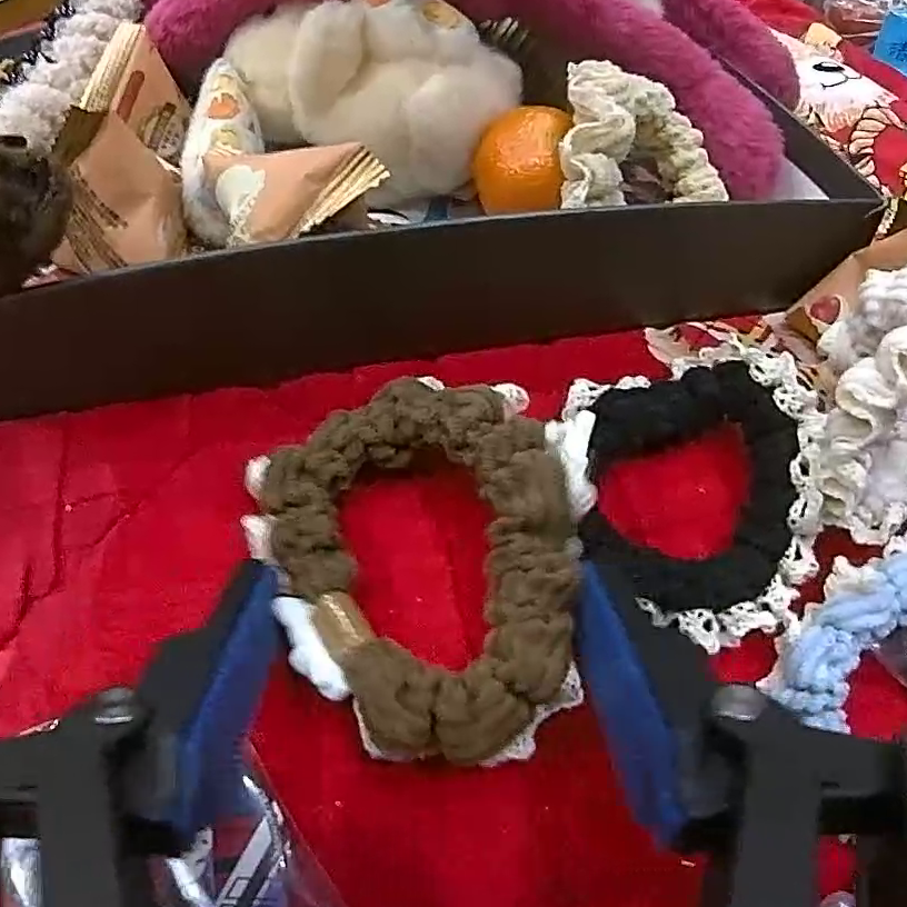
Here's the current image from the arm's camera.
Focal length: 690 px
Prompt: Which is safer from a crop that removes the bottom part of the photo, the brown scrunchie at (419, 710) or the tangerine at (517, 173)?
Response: The tangerine.

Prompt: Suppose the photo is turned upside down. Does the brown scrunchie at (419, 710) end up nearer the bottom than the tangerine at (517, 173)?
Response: No.

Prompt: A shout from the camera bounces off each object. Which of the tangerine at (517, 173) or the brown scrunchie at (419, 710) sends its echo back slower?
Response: The tangerine.

